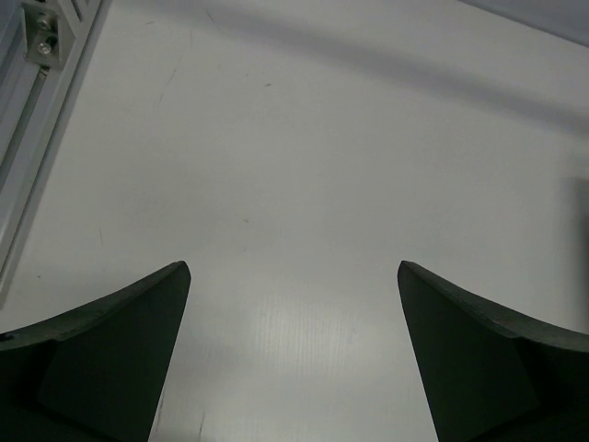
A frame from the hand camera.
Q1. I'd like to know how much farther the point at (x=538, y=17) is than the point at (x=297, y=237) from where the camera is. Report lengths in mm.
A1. By about 212 millimeters.

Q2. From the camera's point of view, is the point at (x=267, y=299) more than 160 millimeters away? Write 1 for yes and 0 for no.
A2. 1

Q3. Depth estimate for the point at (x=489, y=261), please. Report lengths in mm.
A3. About 483 millimeters from the camera.

